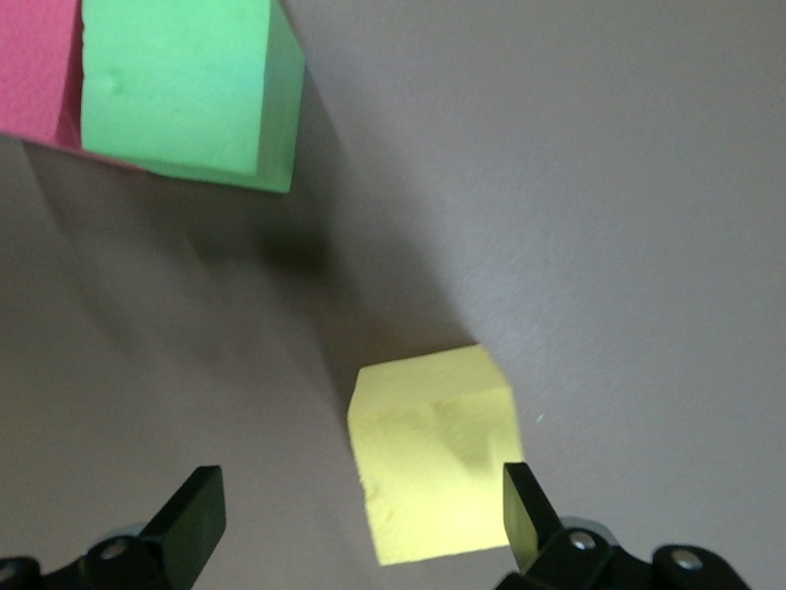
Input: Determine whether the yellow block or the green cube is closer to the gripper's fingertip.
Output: The yellow block
